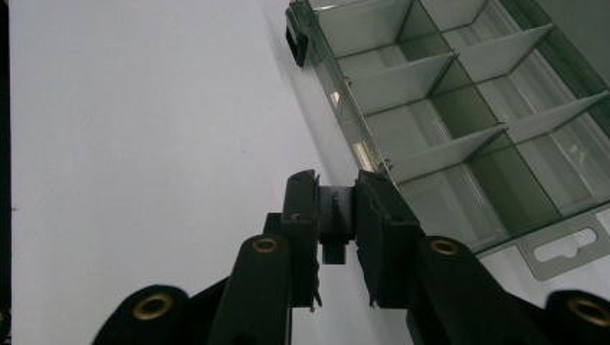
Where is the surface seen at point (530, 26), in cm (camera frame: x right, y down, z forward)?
(13.7, -8.9, 18.9)

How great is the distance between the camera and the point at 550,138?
0.195 metres

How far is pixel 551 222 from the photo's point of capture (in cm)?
13.4

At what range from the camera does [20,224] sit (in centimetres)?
17.1

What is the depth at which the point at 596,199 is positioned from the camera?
18.0 centimetres

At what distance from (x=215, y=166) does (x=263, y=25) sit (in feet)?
0.376

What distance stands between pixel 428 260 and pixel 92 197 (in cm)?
18.6

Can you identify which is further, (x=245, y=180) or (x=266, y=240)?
(x=245, y=180)

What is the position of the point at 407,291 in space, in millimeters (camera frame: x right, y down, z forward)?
(24, 27, 72)

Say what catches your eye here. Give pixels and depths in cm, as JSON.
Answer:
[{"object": "small black latch", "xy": [335, 216], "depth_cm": 9.3}]

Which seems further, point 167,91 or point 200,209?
point 167,91

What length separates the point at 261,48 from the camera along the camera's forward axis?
220 millimetres

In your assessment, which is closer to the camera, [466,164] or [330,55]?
[330,55]

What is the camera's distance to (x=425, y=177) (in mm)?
184

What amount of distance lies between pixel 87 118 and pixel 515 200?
0.253 m

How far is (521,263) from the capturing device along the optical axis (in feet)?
0.553

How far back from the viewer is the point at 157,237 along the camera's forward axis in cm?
17.0
